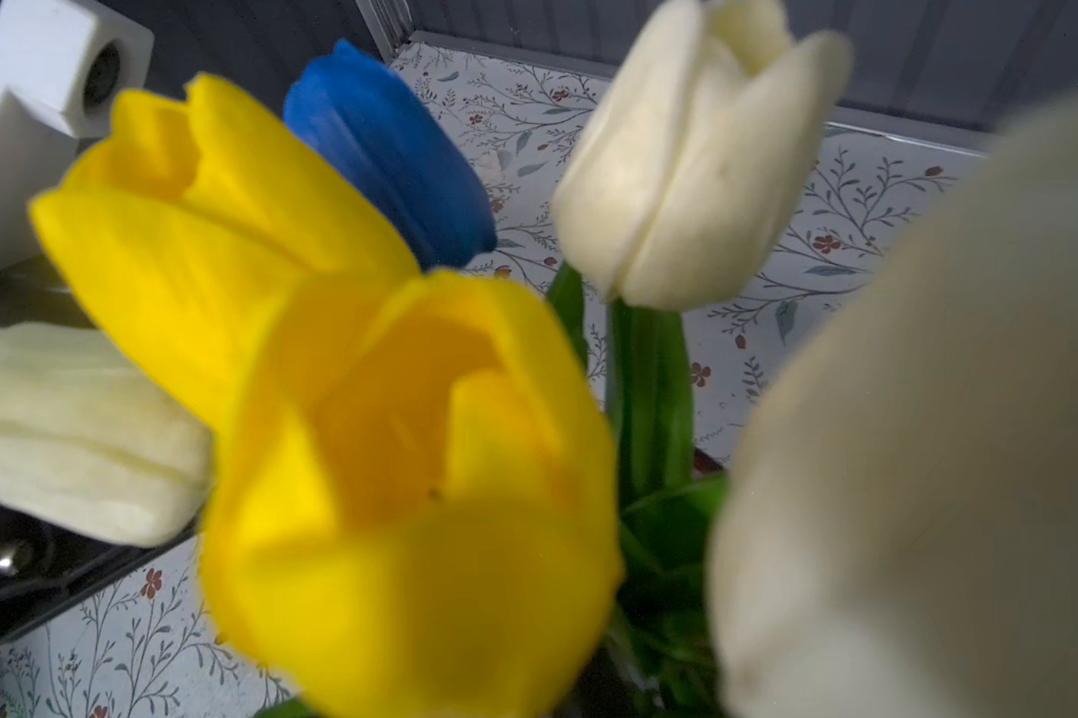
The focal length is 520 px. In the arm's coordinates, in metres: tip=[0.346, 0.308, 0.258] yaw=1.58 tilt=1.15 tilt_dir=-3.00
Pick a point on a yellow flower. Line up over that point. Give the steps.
Yellow flower: at (413, 558)
Spot straight below the gripper: (611, 676)
Offset right in the picture ≈ 0.007 m, after correcting for the viewing angle (in raw pixels, the point is left of the landing spot)
Offset up in the picture ≈ -0.006 m, after correcting for the viewing angle (in raw pixels, the point is above the landing spot)
Picture right, in the arm's axes = (cos(yaw), sin(yaw)) = (cos(1.58), sin(1.58)) = (-0.009, 1.000)
Picture up, in the arm's axes = (-sin(yaw), cos(yaw)) = (-1.000, -0.009)
Move = offset right × picture right + offset up × picture up = 0.007 × (-0.009, 1.000) + (-0.006) × (-1.000, -0.009) = (0.006, 0.007) m
Goal = tip + move = (0.346, 0.308) + (0.006, 0.007) = (0.352, 0.315) m
Length of the move = √(0.006² + 0.007²) = 0.009 m
Lined up to begin with (within 0.02 m)? 0.009 < 0.02, so yes
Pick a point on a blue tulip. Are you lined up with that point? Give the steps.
Blue tulip: at (352, 107)
Spot straight below the gripper: (611, 676)
Offset right in the picture ≈ -0.004 m
Offset up in the picture ≈ 0.053 m
Picture right, in the arm's axes = (cos(yaw), sin(yaw)) = (cos(1.58), sin(1.58)) = (-0.009, 1.000)
Picture up, in the arm's axes = (-sin(yaw), cos(yaw)) = (-1.000, -0.009)
Move = offset right × picture right + offset up × picture up = -0.004 × (-0.009, 1.000) + 0.053 × (-1.000, -0.009) = (-0.053, -0.004) m
Goal = tip + move = (0.346, 0.308) + (-0.053, -0.004) = (0.293, 0.304) m
Length of the move = √((-0.053)² + (-0.004)²) = 0.053 m
Lined up (within 0.02 m)? 0.053 ≥ 0.02, so no
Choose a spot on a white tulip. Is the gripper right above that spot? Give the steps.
White tulip: at (700, 139)
Spot straight below the gripper: (611, 676)
Offset right in the picture ≈ 0.046 m
Offset up in the picture ≈ 0.041 m
Picture right, in the arm's axes = (cos(yaw), sin(yaw)) = (cos(1.58), sin(1.58)) = (-0.009, 1.000)
Picture up, in the arm's axes = (-sin(yaw), cos(yaw)) = (-1.000, -0.009)
Move = offset right × picture right + offset up × picture up = 0.046 × (-0.009, 1.000) + 0.041 × (-1.000, -0.009) = (-0.041, 0.046) m
Goal = tip + move = (0.346, 0.308) + (-0.041, 0.046) = (0.305, 0.354) m
Length of the move = √((-0.041)² + 0.046²) = 0.062 m
Lined up (within 0.02 m)? 0.062 ≥ 0.02, so no
